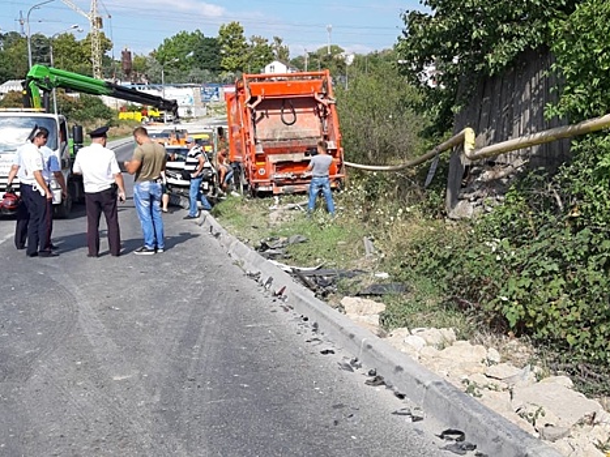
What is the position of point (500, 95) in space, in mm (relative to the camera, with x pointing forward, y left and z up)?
(9761, -2328, 1576)

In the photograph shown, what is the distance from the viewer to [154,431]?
4.94 meters

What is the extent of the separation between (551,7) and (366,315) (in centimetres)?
407

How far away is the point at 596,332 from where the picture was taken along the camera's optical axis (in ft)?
18.2

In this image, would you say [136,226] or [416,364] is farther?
[136,226]

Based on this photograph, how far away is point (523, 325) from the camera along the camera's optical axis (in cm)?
631

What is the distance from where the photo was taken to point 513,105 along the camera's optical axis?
371 inches

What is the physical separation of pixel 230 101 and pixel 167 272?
972 cm

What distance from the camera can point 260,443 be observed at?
15.6 ft

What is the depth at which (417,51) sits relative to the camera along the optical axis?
10515 mm

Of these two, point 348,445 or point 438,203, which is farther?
point 438,203

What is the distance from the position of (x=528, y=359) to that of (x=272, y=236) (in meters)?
7.02

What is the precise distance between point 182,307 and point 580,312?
4.06m

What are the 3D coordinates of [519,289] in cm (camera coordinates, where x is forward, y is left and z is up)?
(621, -162, -46)

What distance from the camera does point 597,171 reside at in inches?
265

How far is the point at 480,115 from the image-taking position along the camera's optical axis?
1028cm

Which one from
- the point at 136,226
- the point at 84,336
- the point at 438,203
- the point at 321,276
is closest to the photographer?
the point at 84,336

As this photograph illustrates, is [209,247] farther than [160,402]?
Yes

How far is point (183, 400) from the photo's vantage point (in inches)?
216

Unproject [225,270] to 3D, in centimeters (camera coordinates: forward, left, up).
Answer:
(1049, 102, -54)

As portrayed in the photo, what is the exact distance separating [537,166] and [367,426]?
4713 mm

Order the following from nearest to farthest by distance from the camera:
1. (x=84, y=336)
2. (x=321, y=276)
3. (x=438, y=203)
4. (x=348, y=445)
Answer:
(x=348, y=445), (x=84, y=336), (x=321, y=276), (x=438, y=203)

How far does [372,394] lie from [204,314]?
9.39 feet
